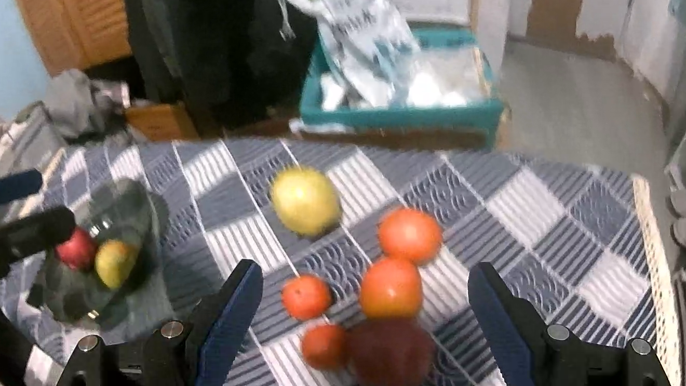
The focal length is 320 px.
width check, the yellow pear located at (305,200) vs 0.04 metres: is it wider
Yes.
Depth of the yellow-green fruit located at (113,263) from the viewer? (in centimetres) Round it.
Approx. 28 centimetres.
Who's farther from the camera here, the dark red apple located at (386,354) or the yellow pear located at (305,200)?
The yellow pear.
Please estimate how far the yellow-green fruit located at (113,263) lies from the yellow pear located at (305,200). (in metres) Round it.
Approx. 0.25 metres.
